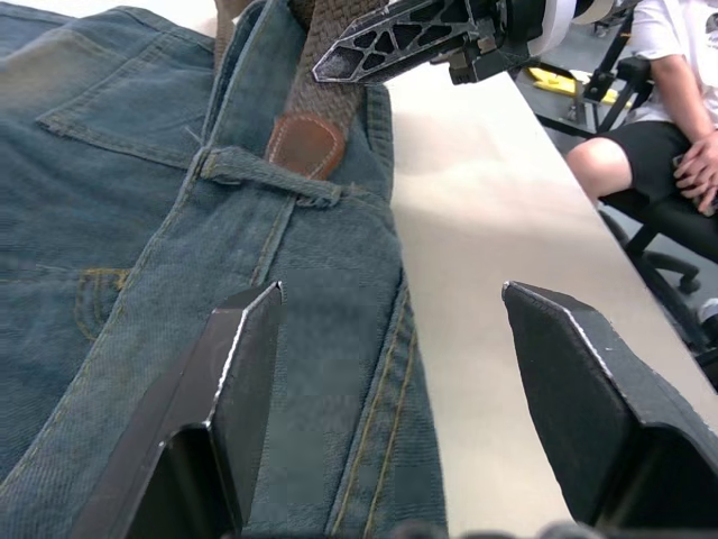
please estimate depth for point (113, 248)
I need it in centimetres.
Somewhere near 17.4 centimetres.

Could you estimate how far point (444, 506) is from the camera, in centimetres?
Point (444, 506) sits about 13.2 centimetres away.

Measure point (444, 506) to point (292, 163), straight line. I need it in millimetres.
Estimated: 153 millimetres.

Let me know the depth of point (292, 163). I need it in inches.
Close to 8.2 inches.

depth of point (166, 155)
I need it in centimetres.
It's about 21.4 centimetres away.

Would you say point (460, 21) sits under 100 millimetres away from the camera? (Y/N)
N

